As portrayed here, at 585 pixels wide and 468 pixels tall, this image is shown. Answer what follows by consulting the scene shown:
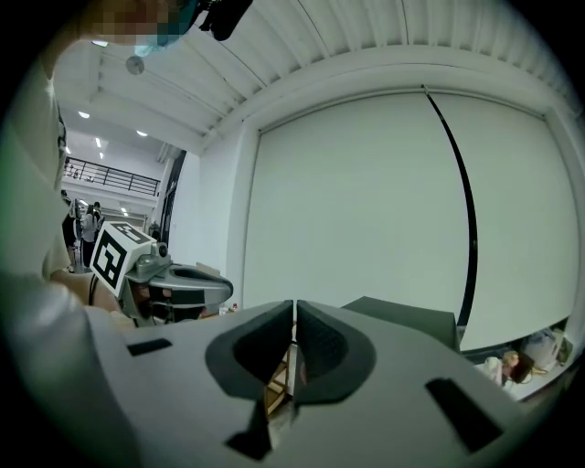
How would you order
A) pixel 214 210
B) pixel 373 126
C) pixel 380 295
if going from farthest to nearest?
pixel 214 210, pixel 373 126, pixel 380 295

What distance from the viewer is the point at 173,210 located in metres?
2.366

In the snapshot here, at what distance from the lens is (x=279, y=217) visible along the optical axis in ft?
3.778

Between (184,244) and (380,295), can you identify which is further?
(184,244)

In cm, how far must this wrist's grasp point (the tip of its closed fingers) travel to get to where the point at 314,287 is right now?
90.7

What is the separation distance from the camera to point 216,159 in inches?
60.95

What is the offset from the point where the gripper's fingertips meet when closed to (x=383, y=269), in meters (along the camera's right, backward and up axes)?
(0.541, -0.637, -0.163)

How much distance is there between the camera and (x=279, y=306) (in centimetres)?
9.8

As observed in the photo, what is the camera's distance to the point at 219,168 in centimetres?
143.8

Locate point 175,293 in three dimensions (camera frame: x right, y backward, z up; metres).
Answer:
(-0.141, -0.123, -0.071)

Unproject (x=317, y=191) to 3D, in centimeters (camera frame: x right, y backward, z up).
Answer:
(16.6, -100.4, 31.7)

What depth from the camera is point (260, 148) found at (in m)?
1.390

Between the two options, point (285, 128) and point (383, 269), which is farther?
point (285, 128)

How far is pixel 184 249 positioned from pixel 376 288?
2.418 m

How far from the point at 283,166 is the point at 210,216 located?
954 mm

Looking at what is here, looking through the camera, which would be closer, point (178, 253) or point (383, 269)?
point (383, 269)

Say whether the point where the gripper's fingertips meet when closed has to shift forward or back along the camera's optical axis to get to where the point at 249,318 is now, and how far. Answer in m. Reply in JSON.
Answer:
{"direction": "back", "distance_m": 0.033}

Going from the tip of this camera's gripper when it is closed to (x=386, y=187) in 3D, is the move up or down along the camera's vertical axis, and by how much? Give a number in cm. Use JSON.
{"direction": "up", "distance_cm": 34.9}

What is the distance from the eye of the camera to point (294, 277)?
3.359ft

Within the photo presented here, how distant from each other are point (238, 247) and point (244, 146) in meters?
1.064

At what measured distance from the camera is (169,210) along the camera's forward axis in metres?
3.548

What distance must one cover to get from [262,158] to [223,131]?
905mm

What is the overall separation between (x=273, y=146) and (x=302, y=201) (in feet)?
2.454

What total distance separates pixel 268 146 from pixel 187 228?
161.9cm

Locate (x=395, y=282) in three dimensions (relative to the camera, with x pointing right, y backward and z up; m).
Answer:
(0.601, -0.699, -0.297)

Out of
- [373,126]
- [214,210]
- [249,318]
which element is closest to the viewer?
[249,318]

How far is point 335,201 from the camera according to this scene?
92.8cm
